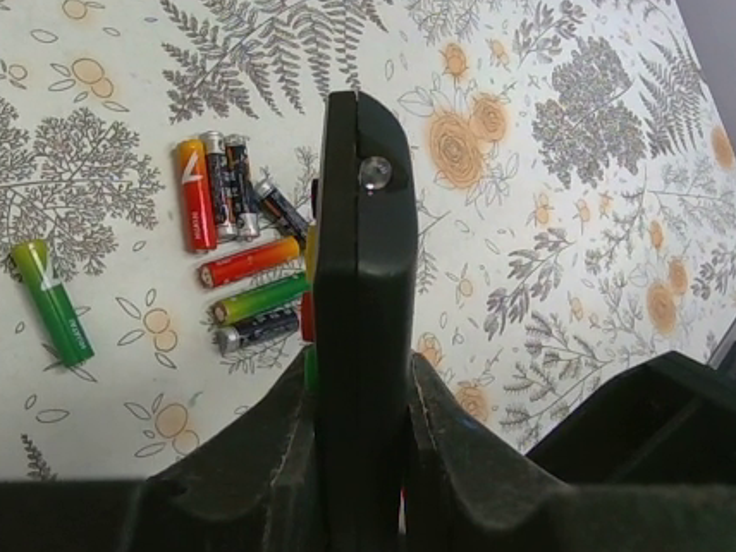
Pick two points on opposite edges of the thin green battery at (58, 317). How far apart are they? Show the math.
Physical size: about 4.2 cm
Edges: (26, 243), (78, 362)
Apparent size = sqrt((78 - 26)^2 + (362 - 243)^2) = 130 px
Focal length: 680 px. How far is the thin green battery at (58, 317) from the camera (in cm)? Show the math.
Depth = focal length * physical size / apparent size = 680 * 4.2 / 130 = 22.0 cm
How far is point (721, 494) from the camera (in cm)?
3.4
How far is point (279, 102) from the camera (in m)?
0.300
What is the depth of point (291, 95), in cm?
30.5
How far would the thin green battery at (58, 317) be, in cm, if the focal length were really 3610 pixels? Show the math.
Depth = focal length * physical size / apparent size = 3610 * 4.2 / 130 = 116.6 cm
